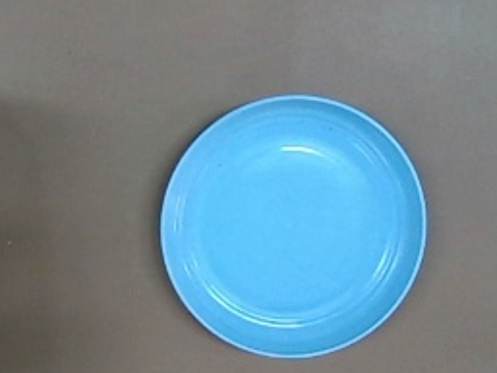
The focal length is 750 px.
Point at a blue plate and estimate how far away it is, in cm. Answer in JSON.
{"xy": [292, 209], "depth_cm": 57.1}
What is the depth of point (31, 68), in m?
0.56
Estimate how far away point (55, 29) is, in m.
0.56
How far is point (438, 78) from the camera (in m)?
0.57
